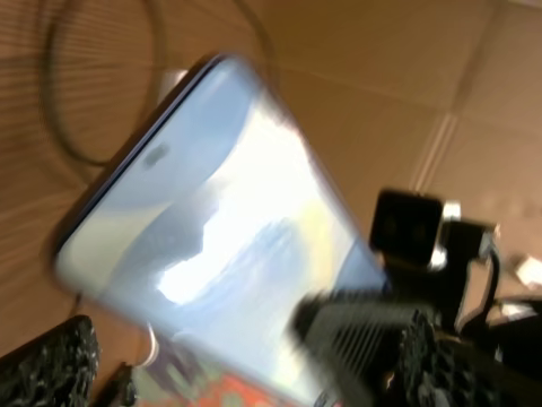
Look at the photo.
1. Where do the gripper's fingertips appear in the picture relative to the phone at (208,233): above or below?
Below
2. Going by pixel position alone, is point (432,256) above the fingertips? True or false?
True
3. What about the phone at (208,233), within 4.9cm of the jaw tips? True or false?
True
